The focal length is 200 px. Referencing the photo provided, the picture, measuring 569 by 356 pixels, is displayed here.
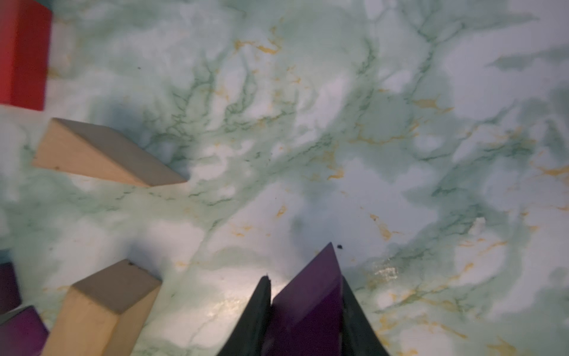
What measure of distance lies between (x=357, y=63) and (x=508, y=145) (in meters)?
0.096

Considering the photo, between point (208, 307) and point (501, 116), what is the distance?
20.3 centimetres

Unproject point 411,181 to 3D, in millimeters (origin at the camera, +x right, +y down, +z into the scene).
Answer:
(68, 4, 116)

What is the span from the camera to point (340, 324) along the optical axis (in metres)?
0.062

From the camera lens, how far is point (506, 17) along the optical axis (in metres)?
0.112

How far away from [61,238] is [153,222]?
63 millimetres

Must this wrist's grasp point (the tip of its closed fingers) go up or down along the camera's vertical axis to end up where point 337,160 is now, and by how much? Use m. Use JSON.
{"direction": "up", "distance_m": 0.058}

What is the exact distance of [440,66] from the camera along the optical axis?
0.374 ft

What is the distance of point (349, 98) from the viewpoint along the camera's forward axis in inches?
4.61

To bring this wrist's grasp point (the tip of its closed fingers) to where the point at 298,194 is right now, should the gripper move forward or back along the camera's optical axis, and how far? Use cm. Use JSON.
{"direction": "forward", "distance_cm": 2.4}

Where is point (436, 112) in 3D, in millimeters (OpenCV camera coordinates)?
(81, -33, 115)

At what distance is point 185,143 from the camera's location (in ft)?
0.402

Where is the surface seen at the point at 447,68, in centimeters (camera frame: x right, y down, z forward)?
(8.7, -5.6, 11.4)

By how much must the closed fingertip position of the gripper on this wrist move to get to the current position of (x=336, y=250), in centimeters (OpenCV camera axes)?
(2.4, -0.8, 2.4)

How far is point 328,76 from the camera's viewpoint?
0.386ft

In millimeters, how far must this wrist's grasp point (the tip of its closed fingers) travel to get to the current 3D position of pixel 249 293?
43

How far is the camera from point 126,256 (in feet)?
0.411

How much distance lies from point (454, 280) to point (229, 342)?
0.410ft

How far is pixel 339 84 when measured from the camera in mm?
117

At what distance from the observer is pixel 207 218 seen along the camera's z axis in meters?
0.123

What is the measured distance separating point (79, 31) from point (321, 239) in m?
0.194

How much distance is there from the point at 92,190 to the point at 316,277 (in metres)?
0.149
